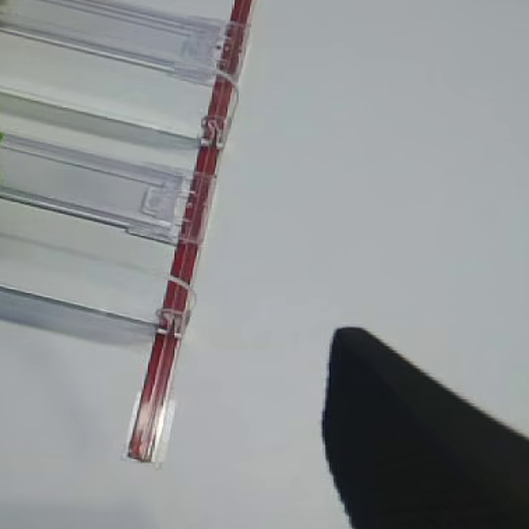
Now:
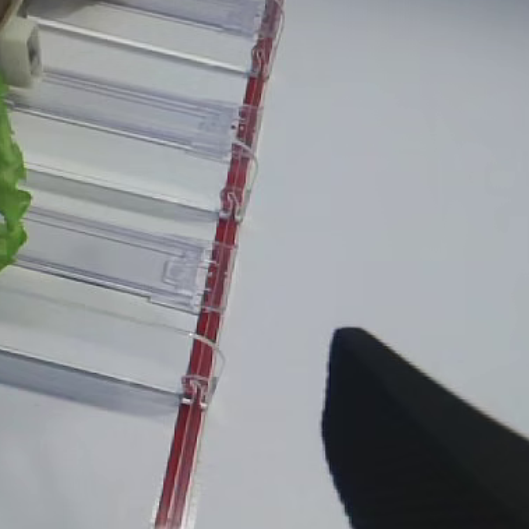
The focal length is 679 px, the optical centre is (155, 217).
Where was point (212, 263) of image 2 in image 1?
[192, 193]
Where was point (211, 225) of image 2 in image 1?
[192, 153]
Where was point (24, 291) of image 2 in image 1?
[2, 222]
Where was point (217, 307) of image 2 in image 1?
[194, 239]
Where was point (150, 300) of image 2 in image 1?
[128, 231]
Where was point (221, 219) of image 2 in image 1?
[202, 147]
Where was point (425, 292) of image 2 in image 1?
[403, 221]
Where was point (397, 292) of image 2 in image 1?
[375, 221]
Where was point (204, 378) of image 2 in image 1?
[179, 312]
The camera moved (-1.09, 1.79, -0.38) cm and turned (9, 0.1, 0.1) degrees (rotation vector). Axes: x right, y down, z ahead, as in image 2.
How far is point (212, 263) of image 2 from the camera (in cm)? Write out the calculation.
In image 1: (192, 193)
Lens distortion: small
With the camera's turn undone = (192, 193) rotated by (-9, -0.1, -0.1) degrees = (191, 300)
Shift in y = 300 − 263 = 37 px
Pixels from centre = 300 − 217 = 83 px
Depth = (focal length × move down − pixels from centre × move ahead) / shift = (679 × 1.79 − 83 × (-0.38)) / 37 = (1215.41 − (-31.54)) / 37 = 1246.95 / 37 = 33.7 cm
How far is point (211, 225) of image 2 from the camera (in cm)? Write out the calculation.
In image 1: (192, 153)
Lens distortion: small
With the camera's turn undone = (192, 153) rotated by (-9, -0.1, -0.1) degrees = (191, 260)
Shift in y = 260 − 225 = 35 px
Pixels from centre = 260 − 217 = 43 px
Depth = (focal length × move down − pixels from centre × move ahead) / shift = (679 × 1.79 − 43 × (-0.38)) / 35 = (1215.41 − (-16.34)) / 35 = 1231.75 / 35 = 35.2 cm
